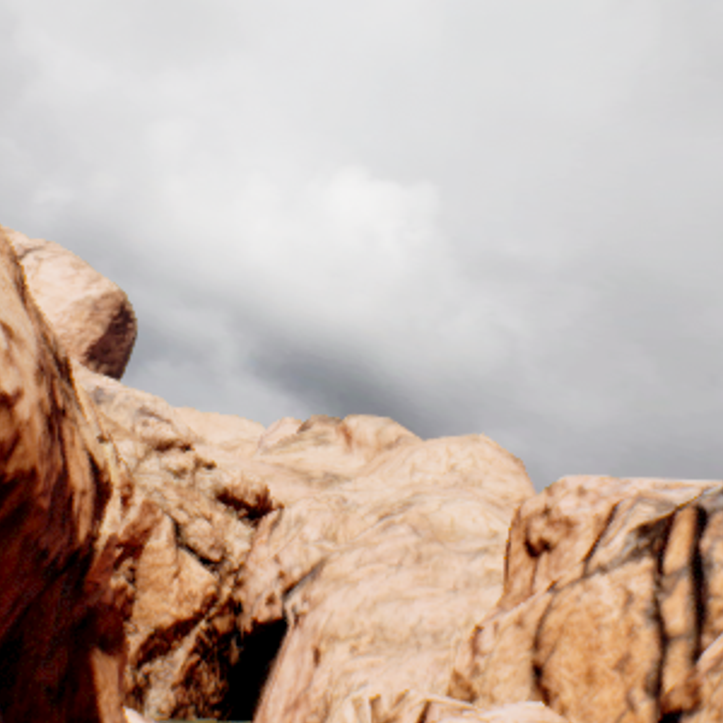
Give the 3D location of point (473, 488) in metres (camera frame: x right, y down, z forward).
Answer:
(5.29, 5.56, 39.71)

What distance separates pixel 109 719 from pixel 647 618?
12.2m

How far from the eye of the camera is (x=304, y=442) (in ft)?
209

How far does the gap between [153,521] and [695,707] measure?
85.8 feet

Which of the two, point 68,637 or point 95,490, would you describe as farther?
point 68,637

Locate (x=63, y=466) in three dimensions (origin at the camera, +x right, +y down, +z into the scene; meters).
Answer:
(-3.36, 1.08, 8.94)

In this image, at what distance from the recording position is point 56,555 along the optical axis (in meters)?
8.99

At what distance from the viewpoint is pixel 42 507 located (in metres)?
7.97

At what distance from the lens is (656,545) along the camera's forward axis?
21379 millimetres

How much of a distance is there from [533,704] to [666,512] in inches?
231

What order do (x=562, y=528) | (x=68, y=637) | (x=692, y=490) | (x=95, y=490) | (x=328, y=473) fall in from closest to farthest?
(x=95, y=490) → (x=68, y=637) → (x=692, y=490) → (x=562, y=528) → (x=328, y=473)

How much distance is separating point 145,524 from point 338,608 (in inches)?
388

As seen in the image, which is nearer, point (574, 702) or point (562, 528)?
point (574, 702)

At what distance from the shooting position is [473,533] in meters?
32.7

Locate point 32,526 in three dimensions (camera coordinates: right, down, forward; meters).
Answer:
(-3.25, 1.52, 7.94)

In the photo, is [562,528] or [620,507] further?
[562,528]

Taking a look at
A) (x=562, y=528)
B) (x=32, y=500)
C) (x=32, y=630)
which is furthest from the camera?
(x=562, y=528)

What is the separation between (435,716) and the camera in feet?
73.0

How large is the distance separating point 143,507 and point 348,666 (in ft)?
40.6

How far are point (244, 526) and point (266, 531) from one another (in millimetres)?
2213

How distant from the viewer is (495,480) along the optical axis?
4098cm

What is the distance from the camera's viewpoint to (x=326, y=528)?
35.7m

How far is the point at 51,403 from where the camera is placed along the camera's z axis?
9.21 metres
